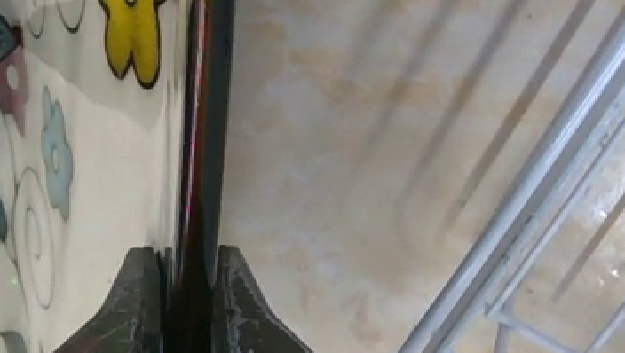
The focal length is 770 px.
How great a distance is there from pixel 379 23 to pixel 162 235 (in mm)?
133

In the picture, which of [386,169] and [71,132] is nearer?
[71,132]

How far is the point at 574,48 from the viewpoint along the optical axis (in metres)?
0.232

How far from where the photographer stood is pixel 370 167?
0.256 metres

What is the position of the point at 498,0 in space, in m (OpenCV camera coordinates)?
(0.053, -0.052, 0.232)

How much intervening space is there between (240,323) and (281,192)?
16.6cm

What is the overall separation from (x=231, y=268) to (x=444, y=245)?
0.479ft

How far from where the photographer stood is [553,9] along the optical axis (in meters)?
0.230

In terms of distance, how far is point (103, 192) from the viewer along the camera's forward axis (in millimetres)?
164

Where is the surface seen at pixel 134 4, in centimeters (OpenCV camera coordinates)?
(-3.3, -3.1, 13.6)

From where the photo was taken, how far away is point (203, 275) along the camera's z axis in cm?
11.7

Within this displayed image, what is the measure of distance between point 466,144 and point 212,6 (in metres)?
0.151

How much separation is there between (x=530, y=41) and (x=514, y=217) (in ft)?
0.182

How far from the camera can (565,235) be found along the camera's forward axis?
0.821ft

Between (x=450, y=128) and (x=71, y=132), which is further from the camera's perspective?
(x=450, y=128)

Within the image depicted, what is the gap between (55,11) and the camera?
18.4cm

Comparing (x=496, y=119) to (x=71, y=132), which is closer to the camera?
(x=71, y=132)

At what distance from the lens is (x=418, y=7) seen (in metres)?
0.238

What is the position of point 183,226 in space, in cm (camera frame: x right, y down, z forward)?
(-2.0, 0.8, 11.7)

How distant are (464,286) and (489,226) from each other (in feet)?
0.075

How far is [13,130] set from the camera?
234 mm
